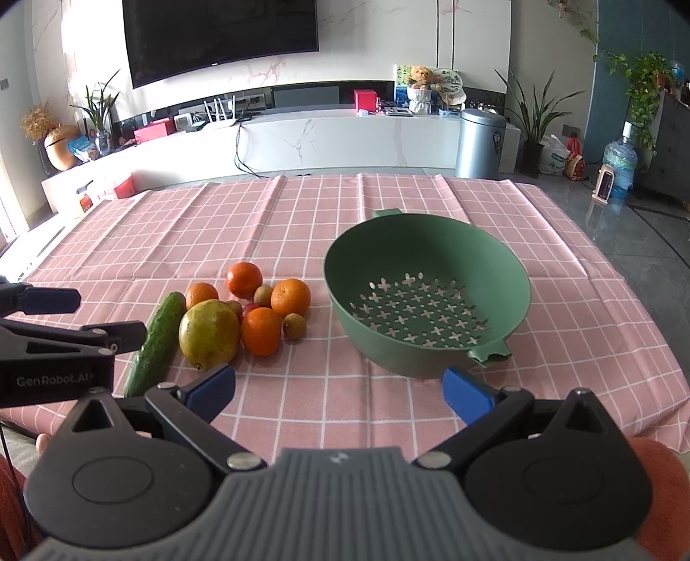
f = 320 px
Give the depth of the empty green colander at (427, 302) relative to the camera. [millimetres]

365 mm

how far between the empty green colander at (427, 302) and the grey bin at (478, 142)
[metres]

1.424 m

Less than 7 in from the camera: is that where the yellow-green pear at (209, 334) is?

No

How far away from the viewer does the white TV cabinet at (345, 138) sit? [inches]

64.9 in

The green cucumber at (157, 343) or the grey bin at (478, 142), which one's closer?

The green cucumber

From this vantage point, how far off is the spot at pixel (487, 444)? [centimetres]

6.2 cm

